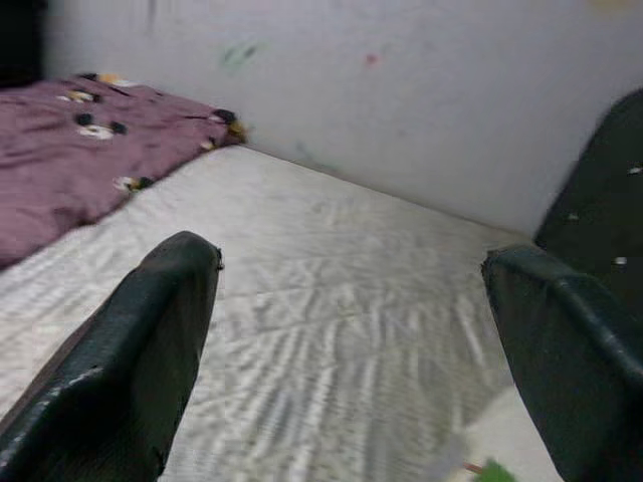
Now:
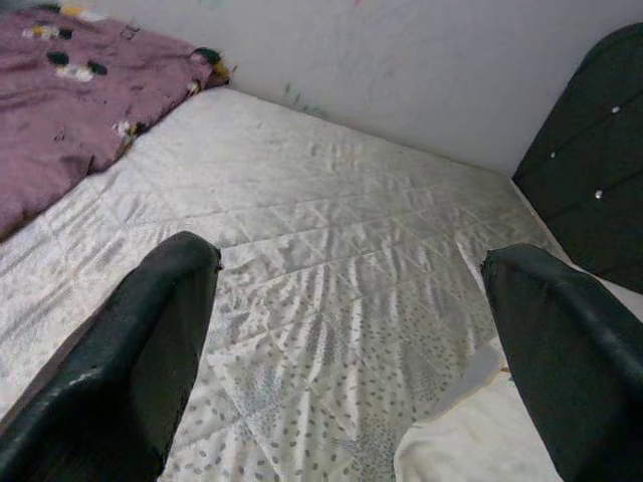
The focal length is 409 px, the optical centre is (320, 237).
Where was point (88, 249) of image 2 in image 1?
[53, 300]
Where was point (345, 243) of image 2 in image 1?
[328, 304]
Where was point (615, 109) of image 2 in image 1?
[634, 170]
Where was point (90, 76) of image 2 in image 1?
[110, 135]
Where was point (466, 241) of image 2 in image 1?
[469, 307]
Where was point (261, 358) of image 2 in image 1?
[201, 430]
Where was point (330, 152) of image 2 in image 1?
[334, 209]
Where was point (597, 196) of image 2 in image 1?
[618, 262]
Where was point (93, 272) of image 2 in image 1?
[51, 324]
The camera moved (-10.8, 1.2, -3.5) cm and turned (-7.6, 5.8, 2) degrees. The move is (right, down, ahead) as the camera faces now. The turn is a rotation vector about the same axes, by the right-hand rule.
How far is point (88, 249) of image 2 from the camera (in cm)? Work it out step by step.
Match in image 1: (53, 300)
Lens distortion: small
Without the rotation = (53, 300) rotated by (7.6, -5.8, -2) degrees = (-5, 258)
Disparity in x = -5 - 88 = -93 px
Pixels from centre = -5 - 320 = -325 px
Depth = (focal length * move right - pixels from centre * move ahead) / disparity = (409 * (-10.8) - (-325) * (-3.5)) / (-93) = (-4417.2 - 1137.5) / (-93) = -5554.7 / (-93) = 59.7 cm
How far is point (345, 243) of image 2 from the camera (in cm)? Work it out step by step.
Match in image 1: (328, 304)
Lens distortion: small
Without the rotation = (328, 304) rotated by (7.6, -5.8, -2) degrees = (288, 250)
Disparity in x = 288 - 345 = -57 px
Pixels from centre = 288 - 320 = -32 px
Depth = (focal length * move right - pixels from centre * move ahead) / disparity = (409 * (-10.8) - (-32) * (-3.5)) / (-57) = (-4417.2 - 112) / (-57) = -4529.2 / (-57) = 79.5 cm
